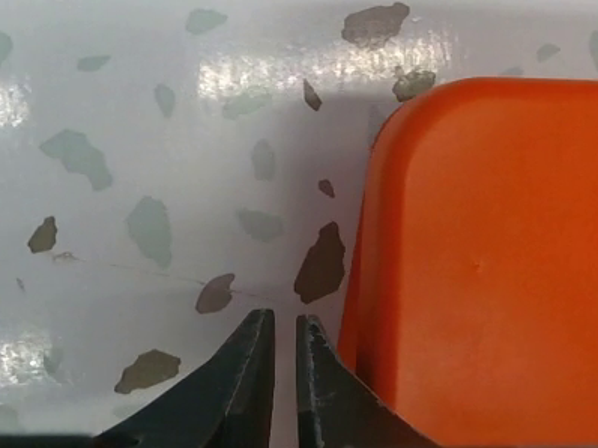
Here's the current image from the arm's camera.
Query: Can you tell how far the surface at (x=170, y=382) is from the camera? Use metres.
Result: 0.171 m.
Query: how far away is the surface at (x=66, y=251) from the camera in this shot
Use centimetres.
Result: 15.6 cm.
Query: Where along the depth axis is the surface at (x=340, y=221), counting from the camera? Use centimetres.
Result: 17.4 cm.
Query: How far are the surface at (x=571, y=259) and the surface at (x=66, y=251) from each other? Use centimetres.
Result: 12.5 cm.
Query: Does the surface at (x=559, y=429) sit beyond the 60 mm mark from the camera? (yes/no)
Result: Yes.
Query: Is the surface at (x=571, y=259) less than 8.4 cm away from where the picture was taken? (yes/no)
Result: No.
